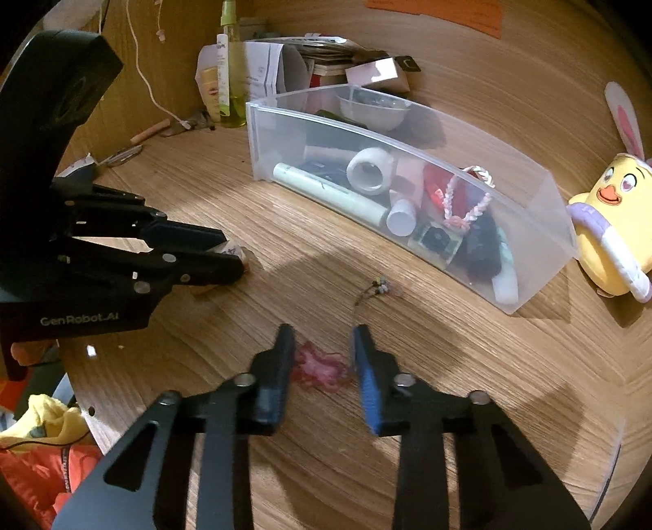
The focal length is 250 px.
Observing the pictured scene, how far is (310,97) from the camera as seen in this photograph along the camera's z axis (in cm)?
21.1

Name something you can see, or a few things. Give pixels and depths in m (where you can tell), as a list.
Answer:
- pink charm (322, 367): 0.120 m
- thin cord (361, 300)

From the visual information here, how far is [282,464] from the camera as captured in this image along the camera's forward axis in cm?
8.8

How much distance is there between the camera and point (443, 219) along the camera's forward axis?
0.139 metres

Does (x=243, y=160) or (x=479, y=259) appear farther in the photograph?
(x=243, y=160)

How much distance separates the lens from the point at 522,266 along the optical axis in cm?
11.7

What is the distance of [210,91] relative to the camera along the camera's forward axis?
298 mm

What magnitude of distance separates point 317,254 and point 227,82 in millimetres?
311

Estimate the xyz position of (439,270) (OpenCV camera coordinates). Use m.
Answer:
(0.086, 0.000, 0.168)

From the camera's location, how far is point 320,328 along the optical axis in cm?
13.6

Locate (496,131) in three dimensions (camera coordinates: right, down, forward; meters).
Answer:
(0.253, -0.202, 0.256)

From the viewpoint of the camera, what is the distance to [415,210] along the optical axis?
14.9cm

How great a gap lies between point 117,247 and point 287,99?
0.660 feet

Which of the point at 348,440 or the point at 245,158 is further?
the point at 245,158

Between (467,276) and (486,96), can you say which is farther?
(486,96)

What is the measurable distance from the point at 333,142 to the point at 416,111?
15.5cm

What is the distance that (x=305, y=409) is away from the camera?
10.7 cm

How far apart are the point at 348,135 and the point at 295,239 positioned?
0.081m
